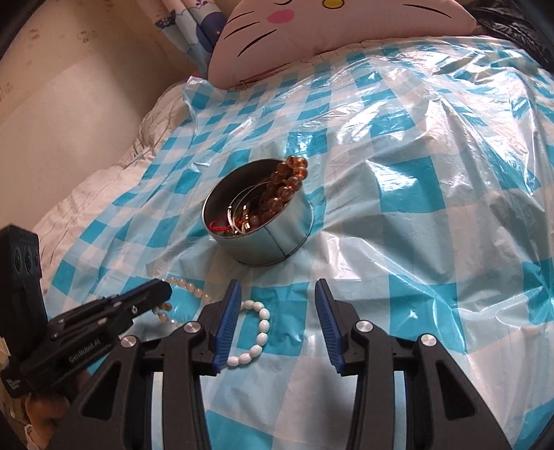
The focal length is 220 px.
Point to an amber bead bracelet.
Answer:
(287, 186)

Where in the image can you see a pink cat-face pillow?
(333, 26)

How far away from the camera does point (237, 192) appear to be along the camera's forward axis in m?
0.236

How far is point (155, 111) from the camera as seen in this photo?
68.5 cm

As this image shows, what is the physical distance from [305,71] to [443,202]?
0.656 m

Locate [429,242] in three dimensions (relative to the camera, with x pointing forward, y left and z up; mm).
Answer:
(128, -108, -11)

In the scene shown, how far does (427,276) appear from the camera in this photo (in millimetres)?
121

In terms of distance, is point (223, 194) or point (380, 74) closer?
point (223, 194)

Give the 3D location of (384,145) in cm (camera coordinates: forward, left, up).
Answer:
(19.2, -10.8, 8.1)

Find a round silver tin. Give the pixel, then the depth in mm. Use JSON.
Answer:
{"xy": [273, 239], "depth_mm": 174}

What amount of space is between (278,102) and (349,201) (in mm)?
402

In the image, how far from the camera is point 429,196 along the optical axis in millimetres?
141

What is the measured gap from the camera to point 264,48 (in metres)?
0.602

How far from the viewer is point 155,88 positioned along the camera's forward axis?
2.722 feet

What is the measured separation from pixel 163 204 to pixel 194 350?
0.340 metres

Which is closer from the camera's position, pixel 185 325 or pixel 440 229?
pixel 185 325

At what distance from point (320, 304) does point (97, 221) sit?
453 mm

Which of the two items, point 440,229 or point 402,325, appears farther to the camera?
point 440,229

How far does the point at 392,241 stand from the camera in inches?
5.64

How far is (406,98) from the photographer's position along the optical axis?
22.8 centimetres

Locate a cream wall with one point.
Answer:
(63, 100)
